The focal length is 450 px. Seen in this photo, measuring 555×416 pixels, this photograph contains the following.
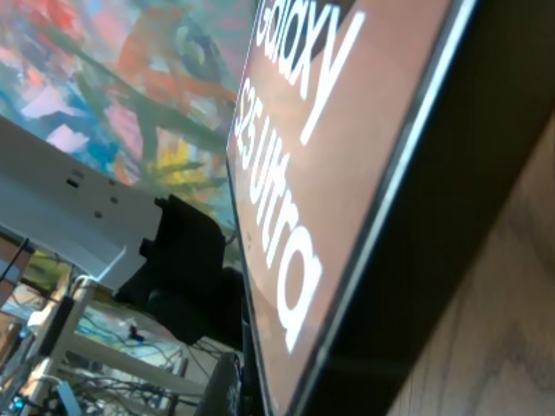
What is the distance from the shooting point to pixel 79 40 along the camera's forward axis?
953mm

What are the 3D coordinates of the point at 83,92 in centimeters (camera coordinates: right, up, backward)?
(-47.3, 28.3, -107.5)

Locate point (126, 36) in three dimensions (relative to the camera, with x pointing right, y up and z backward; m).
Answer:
(-0.312, 0.354, -0.920)

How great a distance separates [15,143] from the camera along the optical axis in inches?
10.87

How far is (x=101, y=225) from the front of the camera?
0.292 metres

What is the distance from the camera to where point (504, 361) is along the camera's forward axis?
0.812 ft

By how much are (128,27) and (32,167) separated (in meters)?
0.722

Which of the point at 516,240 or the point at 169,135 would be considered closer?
the point at 516,240

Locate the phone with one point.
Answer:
(364, 142)

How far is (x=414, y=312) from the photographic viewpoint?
0.156 feet

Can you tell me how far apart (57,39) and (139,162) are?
39.1cm

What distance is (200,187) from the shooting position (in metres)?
1.290

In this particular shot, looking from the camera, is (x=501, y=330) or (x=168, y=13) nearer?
(x=501, y=330)

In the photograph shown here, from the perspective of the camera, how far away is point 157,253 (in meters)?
0.316

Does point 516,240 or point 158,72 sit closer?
point 516,240

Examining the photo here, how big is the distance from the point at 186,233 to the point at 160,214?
25mm

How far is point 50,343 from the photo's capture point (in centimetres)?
134.9

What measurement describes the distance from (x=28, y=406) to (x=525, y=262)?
1.353 meters
